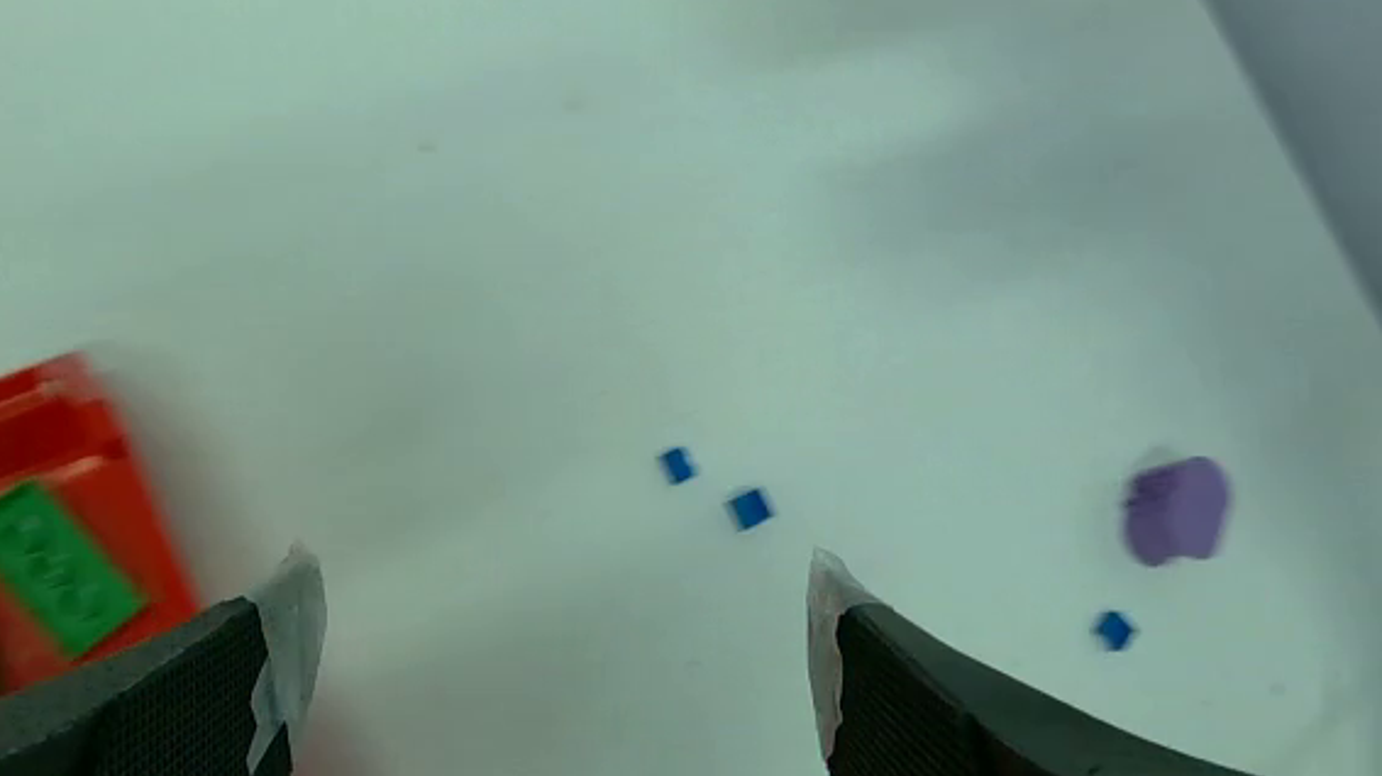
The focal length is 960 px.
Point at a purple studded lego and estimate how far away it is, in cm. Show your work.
Location: (1178, 501)
Endpoints: (1126, 518), (1227, 503)
Apparent span = √((1227 − 1126)² + (518 − 503)²) = 102 px
Actual span ≈ 5.5 cm
Distance from the camera = focal length × actual span ÷ apparent span = 960 × 5.5 ÷ 102 = 51.8 cm
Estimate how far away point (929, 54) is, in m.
0.580
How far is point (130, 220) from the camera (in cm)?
39.7
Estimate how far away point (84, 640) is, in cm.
34.3
